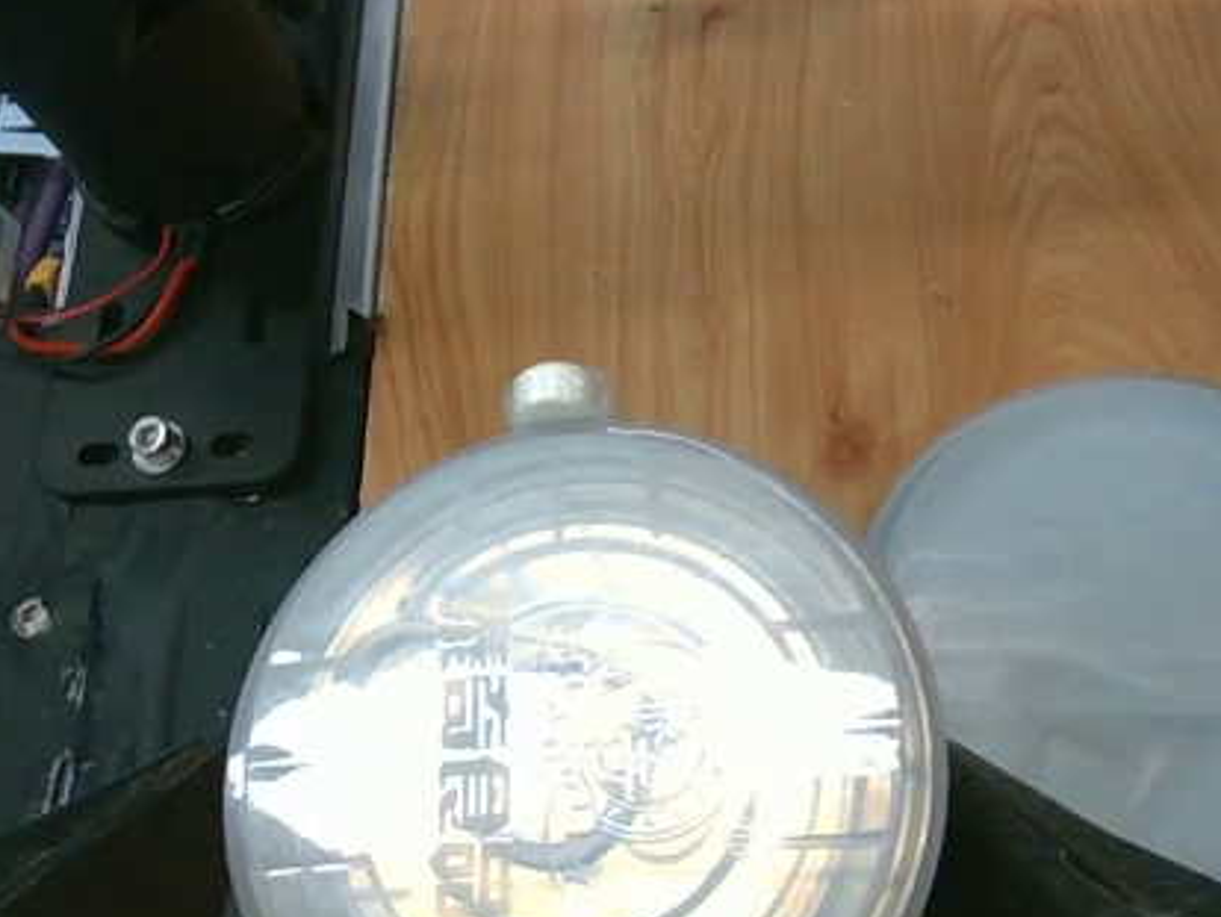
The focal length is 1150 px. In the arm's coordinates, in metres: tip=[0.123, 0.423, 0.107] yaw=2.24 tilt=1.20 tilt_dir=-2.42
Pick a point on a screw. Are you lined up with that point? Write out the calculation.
Screw: at (154, 440)
Where the gripper would land if lowered straight down: (573, 768)
Offset right in the image ≈ -0.118 m
Offset up in the image ≈ 0.098 m
Image right, in the arm's axes = (cos(yaw), sin(yaw)) = (cos(2.24), sin(2.24)) = (-0.620, 0.784)
Image up, in the arm's axes = (-sin(yaw), cos(yaw)) = (-0.784, -0.620)
Move = offset right × image right + offset up × image up = -0.118 × (-0.620, 0.784) + 0.098 × (-0.784, -0.620) = (-0.004, -0.153) m
New position = tip + move = (0.123, 0.423) + (-0.004, -0.153) = (0.119, 0.270) m
Length of the move = √((-0.004)² + (-0.153)²) = 0.153 m
Lined up (within 0.02 m)? 0.153 ≥ 0.02, so no
